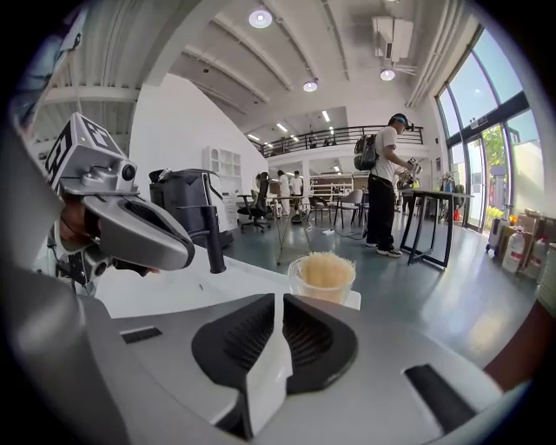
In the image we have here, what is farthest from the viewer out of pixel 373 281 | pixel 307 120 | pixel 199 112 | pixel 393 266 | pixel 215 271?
pixel 307 120

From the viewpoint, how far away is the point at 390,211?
3.903ft

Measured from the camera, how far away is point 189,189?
48.93 inches

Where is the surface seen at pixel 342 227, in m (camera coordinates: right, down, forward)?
(1.280, 0.034, 2.484)

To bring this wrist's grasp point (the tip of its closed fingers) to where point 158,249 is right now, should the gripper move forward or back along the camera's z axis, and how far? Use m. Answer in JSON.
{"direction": "back", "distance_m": 0.024}

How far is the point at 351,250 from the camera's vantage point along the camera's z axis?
58.23 inches

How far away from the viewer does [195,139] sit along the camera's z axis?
2.198 meters

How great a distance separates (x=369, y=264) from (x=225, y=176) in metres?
3.216

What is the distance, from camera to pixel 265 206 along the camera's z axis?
2.496m

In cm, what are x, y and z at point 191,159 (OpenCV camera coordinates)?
(-178.2, -135.1, 223.3)

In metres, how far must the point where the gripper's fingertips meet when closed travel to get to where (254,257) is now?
1.454

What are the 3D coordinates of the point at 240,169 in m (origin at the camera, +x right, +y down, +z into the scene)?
(-1.028, -1.505, 3.268)

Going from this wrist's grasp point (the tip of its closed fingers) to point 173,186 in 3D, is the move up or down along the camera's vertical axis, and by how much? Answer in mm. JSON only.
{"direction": "up", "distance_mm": 484}

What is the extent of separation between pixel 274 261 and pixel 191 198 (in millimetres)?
1149

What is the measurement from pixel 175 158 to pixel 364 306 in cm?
329.4

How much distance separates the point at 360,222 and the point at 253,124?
7.257 meters

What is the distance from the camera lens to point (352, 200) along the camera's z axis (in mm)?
2304

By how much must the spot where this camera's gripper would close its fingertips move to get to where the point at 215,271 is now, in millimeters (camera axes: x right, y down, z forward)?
(-166, 73, 224)

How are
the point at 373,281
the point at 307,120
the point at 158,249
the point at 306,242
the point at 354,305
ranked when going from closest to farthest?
the point at 158,249 → the point at 354,305 → the point at 373,281 → the point at 306,242 → the point at 307,120

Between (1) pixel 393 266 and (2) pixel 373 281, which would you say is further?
(1) pixel 393 266

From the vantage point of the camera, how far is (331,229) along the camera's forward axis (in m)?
2.296

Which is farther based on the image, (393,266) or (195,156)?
(195,156)

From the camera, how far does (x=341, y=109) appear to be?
4.539 m

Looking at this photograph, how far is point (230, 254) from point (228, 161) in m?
2.427

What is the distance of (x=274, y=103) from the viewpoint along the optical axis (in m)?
5.152

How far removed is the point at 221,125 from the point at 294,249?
341.7 cm
